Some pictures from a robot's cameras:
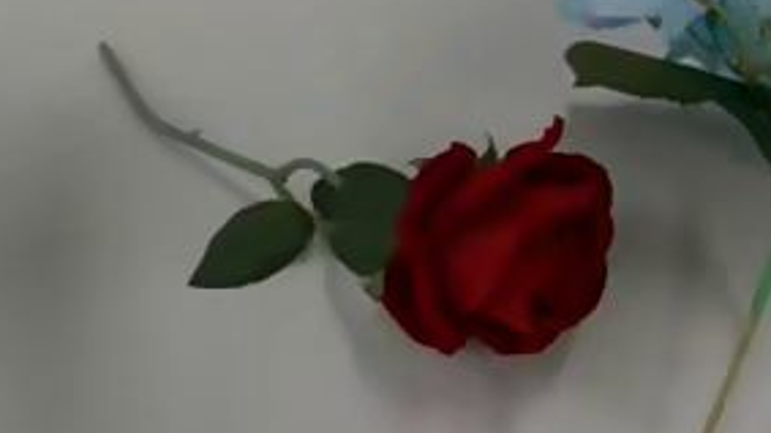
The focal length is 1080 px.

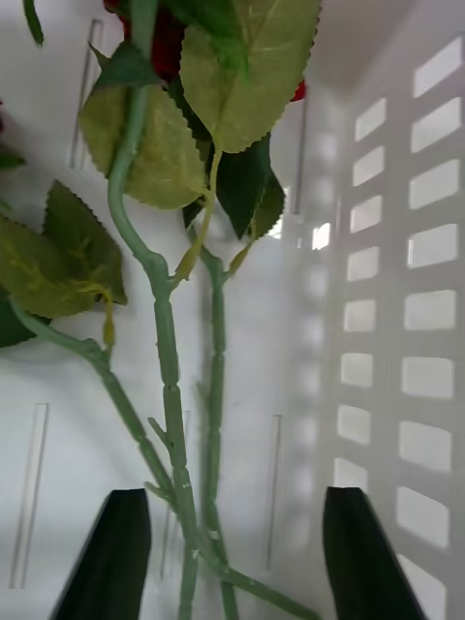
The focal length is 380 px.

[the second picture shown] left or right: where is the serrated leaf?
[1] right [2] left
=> 2
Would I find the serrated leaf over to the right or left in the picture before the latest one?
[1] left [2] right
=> 1
